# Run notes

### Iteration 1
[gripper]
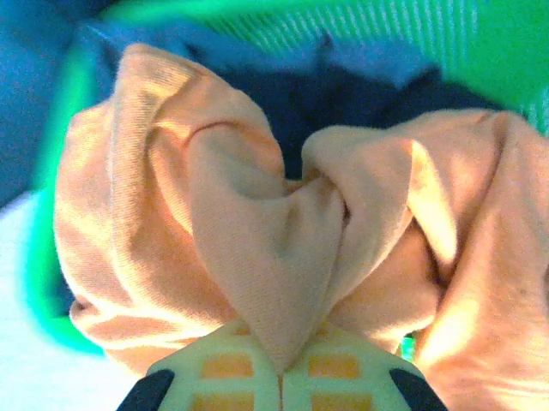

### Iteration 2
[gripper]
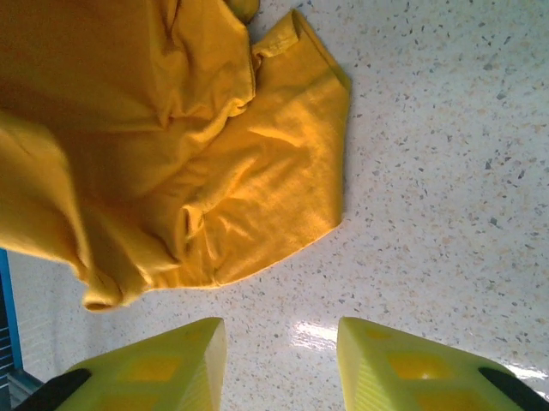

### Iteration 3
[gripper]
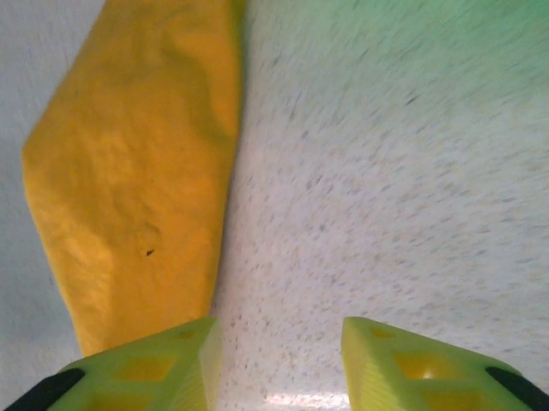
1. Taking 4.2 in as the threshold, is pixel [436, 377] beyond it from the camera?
Nope
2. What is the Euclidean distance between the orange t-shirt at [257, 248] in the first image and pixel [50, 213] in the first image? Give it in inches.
I get 8.3 in.
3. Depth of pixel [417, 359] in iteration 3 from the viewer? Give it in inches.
The camera is 2.8 in from pixel [417, 359] in iteration 3.
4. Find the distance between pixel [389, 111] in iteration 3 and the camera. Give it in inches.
It's roughly 8.5 in from the lens.
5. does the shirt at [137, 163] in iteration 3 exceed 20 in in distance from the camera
Nope
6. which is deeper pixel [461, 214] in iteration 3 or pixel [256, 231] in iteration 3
The more distant is pixel [256, 231] in iteration 3.
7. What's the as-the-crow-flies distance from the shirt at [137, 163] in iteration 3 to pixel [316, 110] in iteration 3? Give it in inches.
~5.6 in
